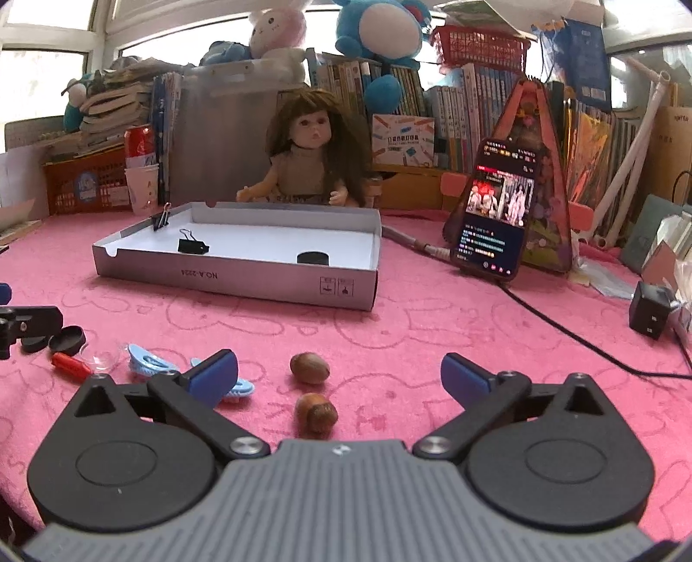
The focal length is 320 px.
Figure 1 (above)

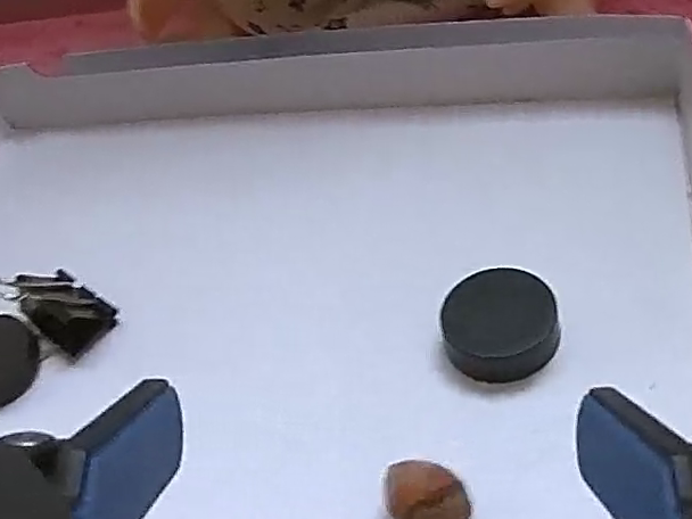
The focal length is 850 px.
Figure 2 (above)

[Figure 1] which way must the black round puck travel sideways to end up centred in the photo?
Right.
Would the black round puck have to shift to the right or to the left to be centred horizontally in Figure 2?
Left.
